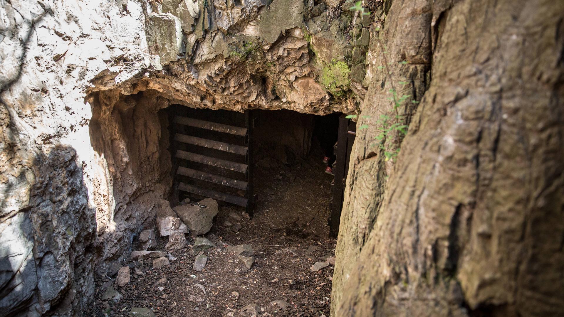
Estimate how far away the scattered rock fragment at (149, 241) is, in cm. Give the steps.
Endpoints: (147, 229), (147, 250)
Actual size ≈ 27.4 cm
Size in pixels = 250 - 229 = 21 px
Focal length ≈ 350 px
Distance = focal length × actual size / size in pixels = 350 × 27.4 / 21 = 456.7 cm
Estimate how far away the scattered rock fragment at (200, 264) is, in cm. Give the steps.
Endpoints: (202, 254), (197, 271)
Actual size ≈ 21.7 cm
Size in pixels = √((202 - 197)² + (271 - 254)²) = 18 px
Distance = focal length × actual size / size in pixels = 350 × 21.7 / 18 = 421.9 cm
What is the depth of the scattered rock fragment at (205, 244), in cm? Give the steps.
Endpoints: (193, 250), (215, 245)
Actual size ≈ 29.6 cm
Size in pixels = √((215 - 193)² + (250 - 245)²) = 23 px
Distance = focal length × actual size / size in pixels = 350 × 29.6 / 23 = 450.4 cm
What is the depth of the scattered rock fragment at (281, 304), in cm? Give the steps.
Endpoints: (272, 301), (288, 307)
Actual size ≈ 17.7 cm
Size in pixels = √((288 - 272)² + (307 - 301)²) = 17 px
Distance = focal length × actual size / size in pixels = 350 × 17.7 / 17 = 364.4 cm
